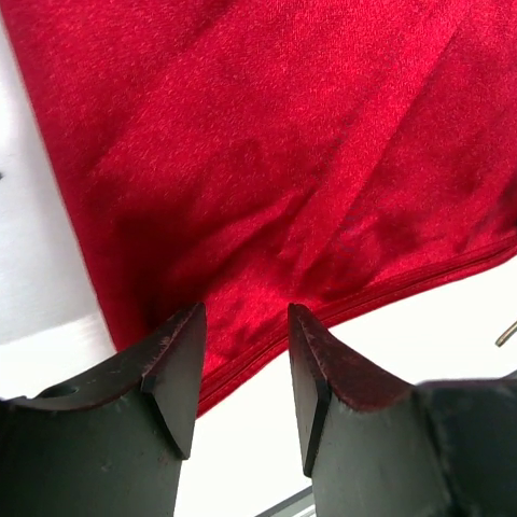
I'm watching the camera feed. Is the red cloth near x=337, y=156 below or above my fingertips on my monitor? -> The red cloth near x=337, y=156 appears above the fingertips in the shot.
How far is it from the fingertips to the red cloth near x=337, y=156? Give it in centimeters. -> It's 7 cm.
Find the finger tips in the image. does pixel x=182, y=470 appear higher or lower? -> Pixel x=182, y=470 is lower in the image.
